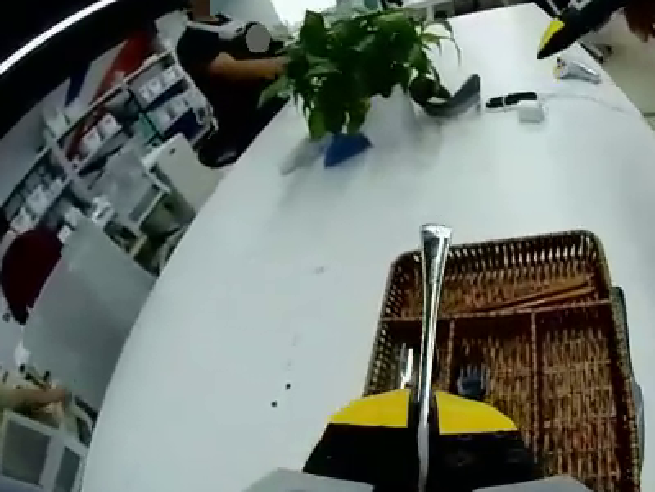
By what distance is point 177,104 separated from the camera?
4.626 m

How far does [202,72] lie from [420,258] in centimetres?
120.8

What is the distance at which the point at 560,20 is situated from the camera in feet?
0.727

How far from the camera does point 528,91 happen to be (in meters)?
0.636

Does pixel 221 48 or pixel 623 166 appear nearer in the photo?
pixel 623 166

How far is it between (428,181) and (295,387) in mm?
405

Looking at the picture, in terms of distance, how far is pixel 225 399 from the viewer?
0.489 meters

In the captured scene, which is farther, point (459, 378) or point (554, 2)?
point (554, 2)

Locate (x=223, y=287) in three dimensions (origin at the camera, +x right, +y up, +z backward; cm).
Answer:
(-21.7, -8.5, -68.9)

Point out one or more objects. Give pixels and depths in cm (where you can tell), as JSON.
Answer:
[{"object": "potted green plant", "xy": [357, 61], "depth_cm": 56.5}, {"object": "metal utensil", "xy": [431, 291]}, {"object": "tray", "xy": [500, 246], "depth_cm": 36.4}]

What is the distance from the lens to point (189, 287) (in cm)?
76.8

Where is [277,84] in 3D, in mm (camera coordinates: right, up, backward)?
(-116, 316, -641)

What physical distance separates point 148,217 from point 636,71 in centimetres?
382.5

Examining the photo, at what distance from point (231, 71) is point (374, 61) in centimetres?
85.2

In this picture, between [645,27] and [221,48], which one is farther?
[221,48]

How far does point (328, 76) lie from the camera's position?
1.923 ft

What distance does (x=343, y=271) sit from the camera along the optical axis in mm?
540

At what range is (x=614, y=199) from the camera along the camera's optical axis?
35.3 centimetres
